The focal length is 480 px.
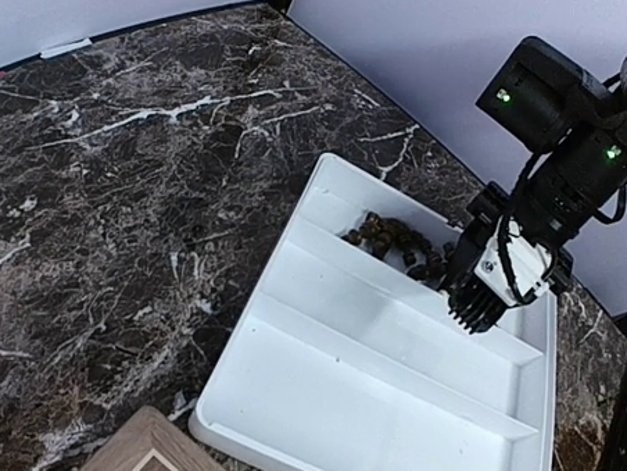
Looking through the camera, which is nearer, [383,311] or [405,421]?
[405,421]

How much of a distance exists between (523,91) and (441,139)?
374mm

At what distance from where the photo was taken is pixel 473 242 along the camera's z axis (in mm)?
353

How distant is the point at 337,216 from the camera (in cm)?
43.9

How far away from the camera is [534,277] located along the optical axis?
30.9cm

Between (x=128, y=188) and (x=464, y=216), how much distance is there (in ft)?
1.175

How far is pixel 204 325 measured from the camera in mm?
331

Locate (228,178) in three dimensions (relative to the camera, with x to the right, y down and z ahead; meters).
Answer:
(-0.076, -0.051, 0.421)

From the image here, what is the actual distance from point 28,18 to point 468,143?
1.894 feet

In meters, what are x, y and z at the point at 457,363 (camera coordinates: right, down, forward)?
(0.126, 0.110, 0.393)

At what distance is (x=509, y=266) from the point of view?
11.63 inches

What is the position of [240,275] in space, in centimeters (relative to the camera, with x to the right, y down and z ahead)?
(-5.7, 3.1, 36.8)

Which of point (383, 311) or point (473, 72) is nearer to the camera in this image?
point (383, 311)

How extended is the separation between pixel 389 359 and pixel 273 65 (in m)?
0.380

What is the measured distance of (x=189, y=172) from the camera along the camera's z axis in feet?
1.341

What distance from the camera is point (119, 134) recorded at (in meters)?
0.405

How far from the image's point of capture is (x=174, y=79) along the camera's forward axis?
475mm

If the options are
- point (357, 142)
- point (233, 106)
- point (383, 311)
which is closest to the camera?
point (383, 311)

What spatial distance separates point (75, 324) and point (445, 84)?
54.8 centimetres

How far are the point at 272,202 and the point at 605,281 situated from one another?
497mm

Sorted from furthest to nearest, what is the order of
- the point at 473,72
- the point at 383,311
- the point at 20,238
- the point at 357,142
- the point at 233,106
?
the point at 473,72, the point at 357,142, the point at 233,106, the point at 383,311, the point at 20,238

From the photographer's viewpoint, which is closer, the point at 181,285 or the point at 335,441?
the point at 335,441

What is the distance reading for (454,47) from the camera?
0.592 metres
